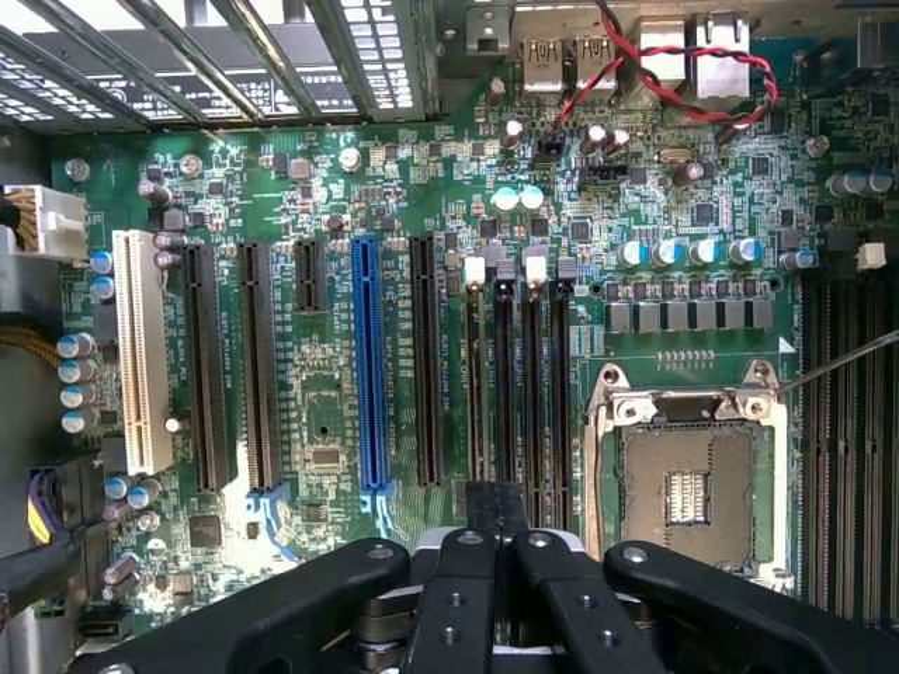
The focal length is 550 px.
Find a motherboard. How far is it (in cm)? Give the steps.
Position in the image: (344, 323)
Opposite edges: (64, 364), (801, 319)
Apparent span = √((801 - 64)² + (364 - 319)²) = 738 px
Actual span ≈ 27.3 cm
Depth = focal length × actual span / apparent span = 550 × 27.3 / 738 = 20.3 cm
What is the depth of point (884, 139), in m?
0.203
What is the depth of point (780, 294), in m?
0.205
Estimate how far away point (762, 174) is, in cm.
20.2
